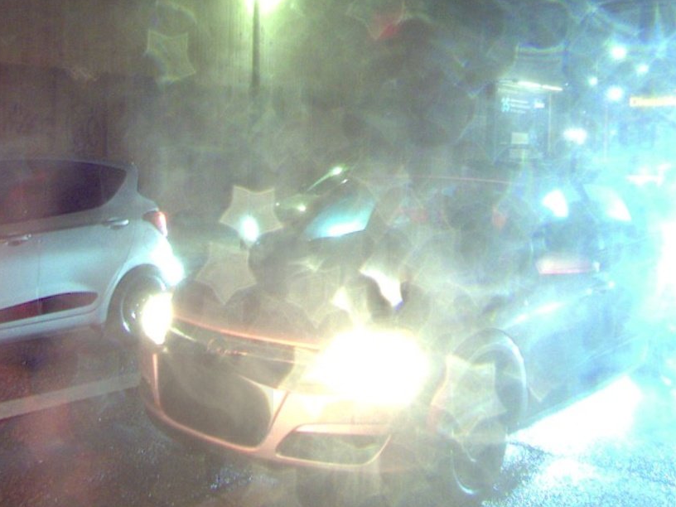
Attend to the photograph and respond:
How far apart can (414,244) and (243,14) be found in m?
11.6

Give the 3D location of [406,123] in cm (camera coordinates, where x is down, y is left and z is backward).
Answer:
(-312, -167, -2118)

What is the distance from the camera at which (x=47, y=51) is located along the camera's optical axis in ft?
40.5

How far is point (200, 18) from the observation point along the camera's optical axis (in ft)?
49.2

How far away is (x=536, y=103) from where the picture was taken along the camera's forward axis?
2682cm

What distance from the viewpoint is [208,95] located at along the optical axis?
50.4ft

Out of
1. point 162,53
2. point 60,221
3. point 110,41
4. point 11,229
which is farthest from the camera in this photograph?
point 162,53

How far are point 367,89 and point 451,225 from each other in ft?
47.5

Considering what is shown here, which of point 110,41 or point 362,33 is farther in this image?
point 362,33

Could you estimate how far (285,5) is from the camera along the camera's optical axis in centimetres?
1700

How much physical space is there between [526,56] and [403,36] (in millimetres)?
6886

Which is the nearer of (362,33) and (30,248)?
(30,248)

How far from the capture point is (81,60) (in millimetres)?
12859

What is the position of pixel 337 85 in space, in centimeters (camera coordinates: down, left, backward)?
(-362, 0, -1869)

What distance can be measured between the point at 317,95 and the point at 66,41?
6787 millimetres

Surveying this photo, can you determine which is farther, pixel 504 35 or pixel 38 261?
pixel 504 35

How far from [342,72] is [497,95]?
24.5 ft

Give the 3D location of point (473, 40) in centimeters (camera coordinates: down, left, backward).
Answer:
(-567, -369, -2354)

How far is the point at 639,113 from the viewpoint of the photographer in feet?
67.8

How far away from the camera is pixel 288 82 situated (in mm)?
17295

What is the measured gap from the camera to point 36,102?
12303mm

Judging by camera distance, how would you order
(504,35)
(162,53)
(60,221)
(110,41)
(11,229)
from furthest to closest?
1. (504,35)
2. (162,53)
3. (110,41)
4. (60,221)
5. (11,229)

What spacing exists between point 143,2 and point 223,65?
89.2 inches
